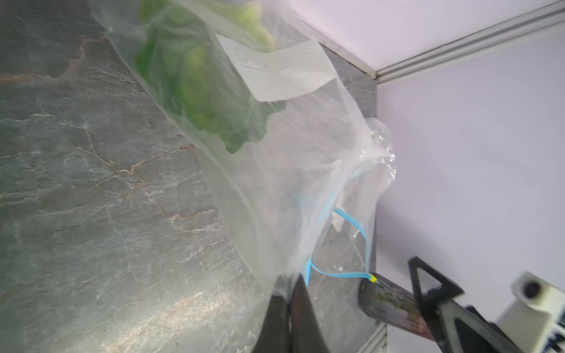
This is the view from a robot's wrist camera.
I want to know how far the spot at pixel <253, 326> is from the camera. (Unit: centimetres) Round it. approx. 32 cm
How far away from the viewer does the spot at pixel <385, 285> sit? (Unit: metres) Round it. approx. 0.51 m
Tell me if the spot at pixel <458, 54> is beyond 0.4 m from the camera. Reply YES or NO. YES
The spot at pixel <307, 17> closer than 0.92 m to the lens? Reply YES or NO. YES
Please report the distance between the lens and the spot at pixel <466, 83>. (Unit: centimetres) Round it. approx. 49 cm
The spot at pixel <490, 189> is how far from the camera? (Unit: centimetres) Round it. approx. 47 cm
